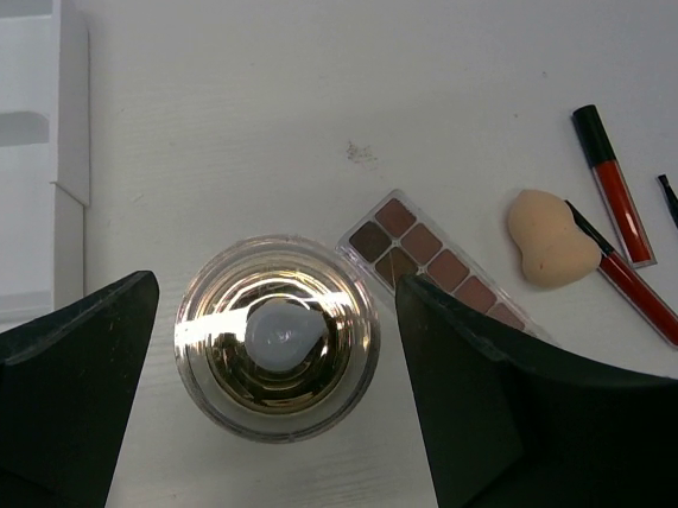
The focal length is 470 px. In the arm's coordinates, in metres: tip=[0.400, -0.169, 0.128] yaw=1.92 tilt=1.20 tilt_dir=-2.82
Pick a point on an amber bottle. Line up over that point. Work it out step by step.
Amber bottle: at (277, 335)
Spot straight below the gripper: (268, 323)
Offset right in the picture ≈ -0.001 m
Offset up in the picture ≈ -0.021 m
Picture right, in the arm's axes = (cos(yaw), sin(yaw)) = (cos(1.92), sin(1.92)) = (-0.342, 0.940)
Picture up, in the arm's axes = (-sin(yaw), cos(yaw)) = (-0.940, -0.342)
Move = offset right × picture right + offset up × picture up = -0.001 × (-0.342, 0.940) + (-0.021) × (-0.940, -0.342) = (0.020, 0.006) m
Target = tip + move = (0.400, -0.169) + (0.020, 0.006) = (0.420, -0.163) m
Distance to move = √(0.020² + 0.006²) = 0.021 m
Lined up before the move (within 0.02 m)? 0.021 ≥ 0.02, so no
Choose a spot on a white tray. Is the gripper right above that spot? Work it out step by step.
White tray: at (70, 116)
Spot straight below the gripper: (268, 323)
Offset right in the picture ≈ -0.109 m
Offset up in the picture ≈ 0.104 m
Picture right, in the arm's axes = (cos(yaw), sin(yaw)) = (cos(1.92), sin(1.92)) = (-0.342, 0.940)
Picture up, in the arm's axes = (-sin(yaw), cos(yaw)) = (-0.940, -0.342)
Move = offset right × picture right + offset up × picture up = -0.109 × (-0.342, 0.940) + 0.104 × (-0.940, -0.342) = (-0.060, -0.138) m
Target = tip + move = (0.400, -0.169) + (-0.060, -0.138) = (0.340, -0.307) m
Distance to move = √((-0.060)² + (-0.138)²) = 0.150 m
Lined up (within 0.02 m)? 0.150 ≥ 0.02, so no
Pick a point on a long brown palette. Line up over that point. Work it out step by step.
Long brown palette: at (429, 259)
Spot straight below the gripper: (268, 323)
Offset right in the picture ≈ 0.090 m
Offset up in the picture ≈ 0.036 m
Picture right, in the arm's axes = (cos(yaw), sin(yaw)) = (cos(1.92), sin(1.92)) = (-0.342, 0.940)
Picture up, in the arm's axes = (-sin(yaw), cos(yaw)) = (-0.940, -0.342)
Move = offset right × picture right + offset up × picture up = 0.090 × (-0.342, 0.940) + 0.036 × (-0.940, -0.342) = (-0.065, 0.072) m
Target = tip + move = (0.400, -0.169) + (-0.065, 0.072) = (0.335, -0.097) m
Distance to move = √((-0.065)² + 0.072²) = 0.097 m
Lined up before the move (within 0.02 m)? 0.097 ≥ 0.02, so no
